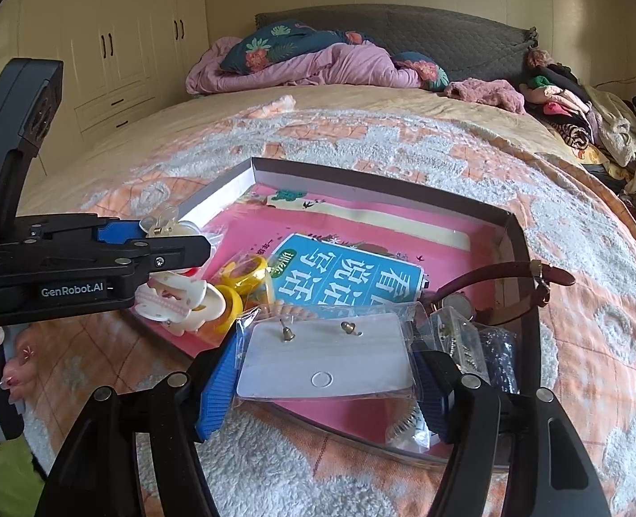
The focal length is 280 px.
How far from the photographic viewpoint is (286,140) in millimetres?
467

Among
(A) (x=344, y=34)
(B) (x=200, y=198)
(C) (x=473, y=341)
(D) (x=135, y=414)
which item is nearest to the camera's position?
(D) (x=135, y=414)

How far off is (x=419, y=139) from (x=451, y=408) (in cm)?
52.6

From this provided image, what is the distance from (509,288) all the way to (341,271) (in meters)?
0.139

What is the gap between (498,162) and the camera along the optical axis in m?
0.414

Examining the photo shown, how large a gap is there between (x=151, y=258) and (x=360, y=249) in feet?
0.547

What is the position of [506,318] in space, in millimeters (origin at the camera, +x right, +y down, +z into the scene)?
(121, 39, 144)

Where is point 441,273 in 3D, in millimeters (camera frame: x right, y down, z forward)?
(101, 13, 209)

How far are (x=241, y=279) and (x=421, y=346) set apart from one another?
131 millimetres

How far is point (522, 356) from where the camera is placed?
120mm

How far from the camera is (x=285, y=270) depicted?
215 mm

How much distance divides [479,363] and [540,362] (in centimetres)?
4.5

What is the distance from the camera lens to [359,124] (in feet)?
1.799

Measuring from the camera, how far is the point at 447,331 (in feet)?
0.403

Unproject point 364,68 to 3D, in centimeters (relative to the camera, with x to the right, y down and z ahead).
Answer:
(23.0, -94.6, 112.1)

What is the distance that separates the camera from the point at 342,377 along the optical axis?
0.095 m

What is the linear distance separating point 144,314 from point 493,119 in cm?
107.3

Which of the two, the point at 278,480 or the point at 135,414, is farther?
the point at 278,480

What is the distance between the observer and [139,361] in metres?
0.159

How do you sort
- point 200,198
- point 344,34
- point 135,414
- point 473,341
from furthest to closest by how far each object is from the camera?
point 344,34, point 200,198, point 473,341, point 135,414

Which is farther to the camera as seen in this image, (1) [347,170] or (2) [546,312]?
(1) [347,170]

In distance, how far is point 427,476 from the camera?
105mm

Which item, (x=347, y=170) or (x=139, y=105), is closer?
(x=347, y=170)
